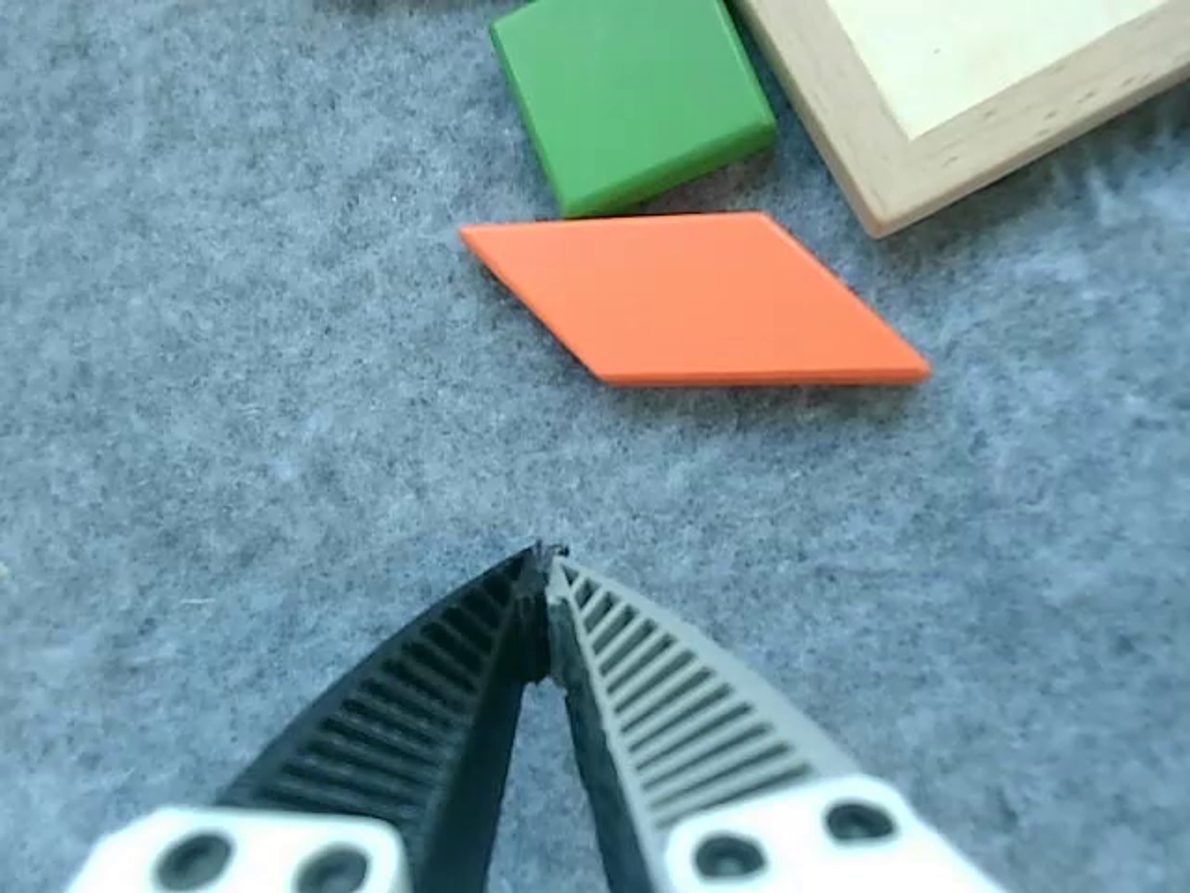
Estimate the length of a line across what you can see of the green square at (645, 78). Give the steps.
Real size ≈ 3.5 cm
Opposite edges: (526, 128), (741, 39)
Size in the image = √((741 − 526)² + (128 − 39)²) = 233 px
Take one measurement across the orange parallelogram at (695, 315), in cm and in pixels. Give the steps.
Real size ≈ 2.5 cm
Opposite edges: (694, 215), (696, 386)
Size in the image = √((696 − 694)² + (386 − 215)²) = 171 px
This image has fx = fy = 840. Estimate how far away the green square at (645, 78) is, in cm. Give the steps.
Distance = focal length × real size ÷ size in the image = 840 × 3.5 ÷ 233 = 12.6 cm
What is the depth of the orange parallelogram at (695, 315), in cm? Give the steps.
Distance = focal length × real size ÷ size in the image = 840 × 2.5 ÷ 171 = 12.3 cm
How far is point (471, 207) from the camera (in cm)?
14.4
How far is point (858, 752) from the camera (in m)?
0.125
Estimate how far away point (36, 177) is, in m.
0.161
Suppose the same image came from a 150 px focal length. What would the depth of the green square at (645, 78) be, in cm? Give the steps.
Distance = focal length × real size ÷ size in the image = 150 × 3.5 ÷ 233 = 2.3 cm
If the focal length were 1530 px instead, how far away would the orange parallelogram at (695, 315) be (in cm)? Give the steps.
Distance = focal length × real size ÷ size in the image = 1530 × 2.5 ÷ 171 = 22.4 cm
